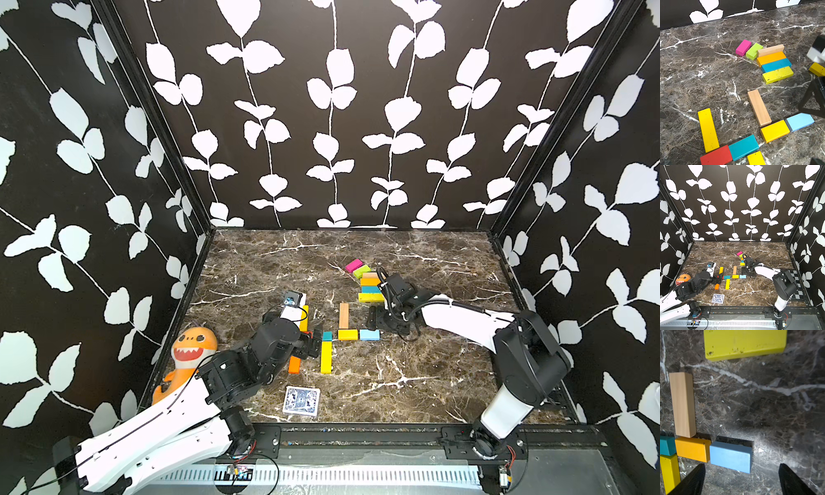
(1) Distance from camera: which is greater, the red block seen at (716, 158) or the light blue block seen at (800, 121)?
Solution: the light blue block
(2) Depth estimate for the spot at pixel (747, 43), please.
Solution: 47.4 cm
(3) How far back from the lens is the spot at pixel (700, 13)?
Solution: 56.9 cm
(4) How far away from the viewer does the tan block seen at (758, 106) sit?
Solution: 34.3 cm
